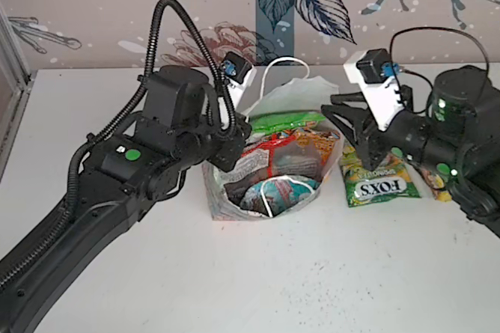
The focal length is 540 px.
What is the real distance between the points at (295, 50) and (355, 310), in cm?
58.8
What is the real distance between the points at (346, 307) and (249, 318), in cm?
16.1
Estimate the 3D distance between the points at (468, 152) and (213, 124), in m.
0.304
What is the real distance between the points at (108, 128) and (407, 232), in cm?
61.1
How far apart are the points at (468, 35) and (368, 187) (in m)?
0.562
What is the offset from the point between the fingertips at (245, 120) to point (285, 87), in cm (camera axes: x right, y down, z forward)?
6.1, -4.8, 1.9
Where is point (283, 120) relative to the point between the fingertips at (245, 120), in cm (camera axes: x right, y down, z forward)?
5.9, 0.1, 5.7
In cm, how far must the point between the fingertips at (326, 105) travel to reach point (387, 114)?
10.6
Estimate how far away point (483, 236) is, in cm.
97.0
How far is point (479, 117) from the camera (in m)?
0.533
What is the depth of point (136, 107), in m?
0.606
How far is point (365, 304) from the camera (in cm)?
89.8
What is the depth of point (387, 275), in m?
0.940
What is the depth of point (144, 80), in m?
0.592
